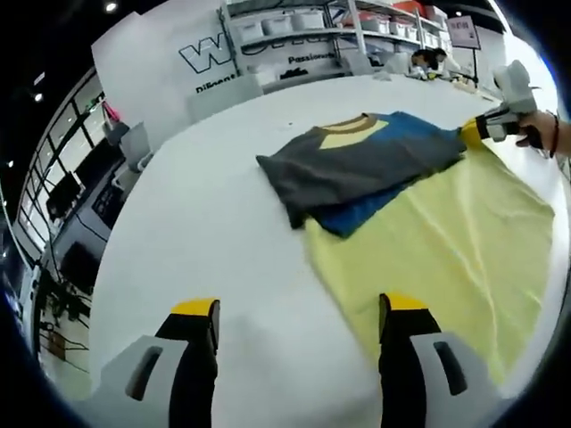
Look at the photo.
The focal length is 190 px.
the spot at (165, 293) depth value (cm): 16.0
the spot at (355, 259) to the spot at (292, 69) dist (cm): 280.3
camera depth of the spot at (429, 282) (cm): 10.9
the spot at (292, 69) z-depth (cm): 206.1
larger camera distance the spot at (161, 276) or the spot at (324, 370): spot at (161, 276)
